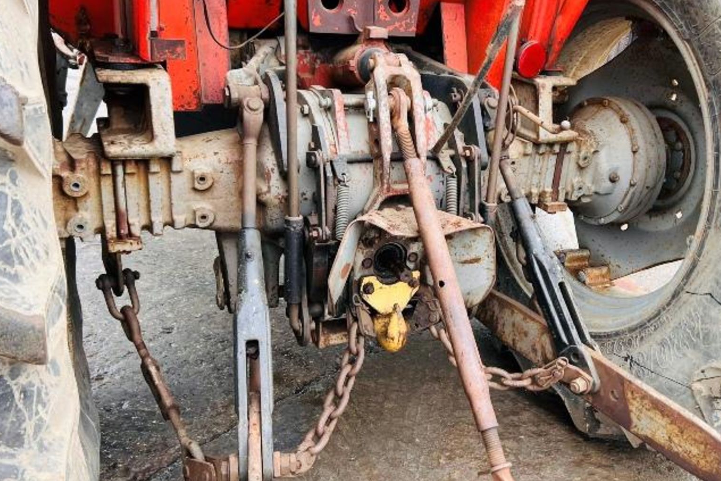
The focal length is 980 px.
Measure longest side of the spring located at column 342, row 209.
A) 0.4 ft B) 0.2 ft
Answer:
A
Please give distance of the metal rod located at column 458, row 317 from the spring located at column 342, row 209.
A) 1.2 ft B) 0.8 ft
Answer:
A
Camera-to-spring located at column 342, row 209 range?
A) 6.0 ft B) 12.3 ft C) 52.4 ft D) 25.4 ft
Answer:
A
